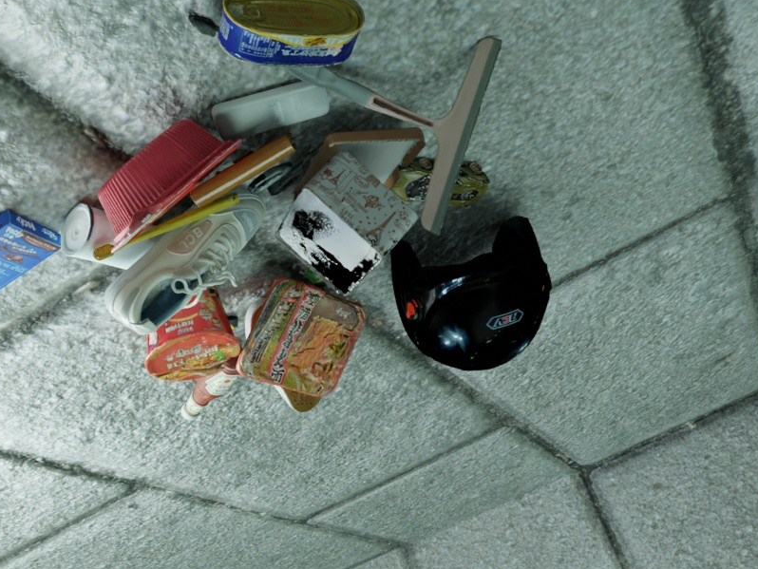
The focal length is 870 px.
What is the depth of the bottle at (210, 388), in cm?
150.9
